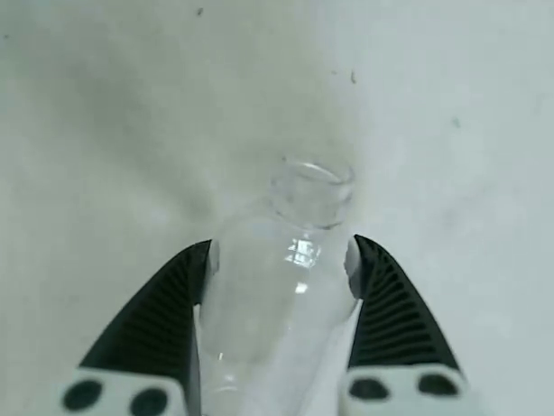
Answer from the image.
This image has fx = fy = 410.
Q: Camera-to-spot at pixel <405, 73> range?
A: The depth is 115 mm.
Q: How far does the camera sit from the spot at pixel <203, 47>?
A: 118 mm or so.
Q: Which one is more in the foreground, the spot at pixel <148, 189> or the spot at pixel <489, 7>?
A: Looks like the spot at pixel <489, 7>.
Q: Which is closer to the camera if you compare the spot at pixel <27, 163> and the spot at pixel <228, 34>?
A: The nearer one is the spot at pixel <228, 34>.
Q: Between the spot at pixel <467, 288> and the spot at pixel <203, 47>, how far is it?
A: 118 mm
